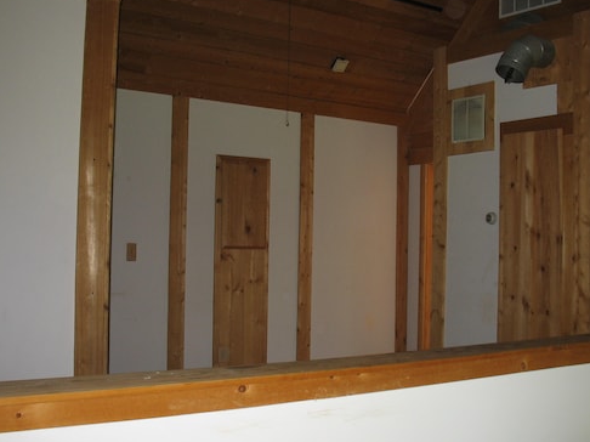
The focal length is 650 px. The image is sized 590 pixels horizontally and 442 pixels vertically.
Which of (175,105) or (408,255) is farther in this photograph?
(408,255)

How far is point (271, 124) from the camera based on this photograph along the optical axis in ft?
18.6

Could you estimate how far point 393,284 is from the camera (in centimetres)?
644

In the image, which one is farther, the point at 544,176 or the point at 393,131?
the point at 393,131

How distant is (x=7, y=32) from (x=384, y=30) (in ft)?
10.8

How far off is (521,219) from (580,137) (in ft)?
2.04

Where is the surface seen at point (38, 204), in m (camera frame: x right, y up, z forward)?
(-1.18, 0.07, 3.03)

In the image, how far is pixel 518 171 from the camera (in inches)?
167

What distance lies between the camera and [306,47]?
5365 millimetres

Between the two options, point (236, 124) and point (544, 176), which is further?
point (236, 124)

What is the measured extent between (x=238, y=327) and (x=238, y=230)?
808 mm

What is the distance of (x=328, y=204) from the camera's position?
6.01m

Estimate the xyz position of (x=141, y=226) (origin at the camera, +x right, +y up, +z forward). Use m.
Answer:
(-1.17, -0.04, 5.01)

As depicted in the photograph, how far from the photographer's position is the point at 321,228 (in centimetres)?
595

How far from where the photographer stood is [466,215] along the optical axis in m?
4.59

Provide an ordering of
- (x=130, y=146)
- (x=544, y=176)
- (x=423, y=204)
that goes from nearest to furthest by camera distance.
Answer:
(x=544, y=176) < (x=130, y=146) < (x=423, y=204)

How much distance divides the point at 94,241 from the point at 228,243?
91.2 inches

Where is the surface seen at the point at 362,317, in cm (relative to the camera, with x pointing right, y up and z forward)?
(64, -92, 620)

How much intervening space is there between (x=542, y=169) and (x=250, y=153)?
2.41 m

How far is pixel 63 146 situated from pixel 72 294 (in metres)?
0.69

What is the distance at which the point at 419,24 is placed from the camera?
556 centimetres

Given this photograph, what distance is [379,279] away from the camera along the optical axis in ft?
20.8

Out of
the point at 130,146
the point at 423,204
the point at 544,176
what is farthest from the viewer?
the point at 423,204
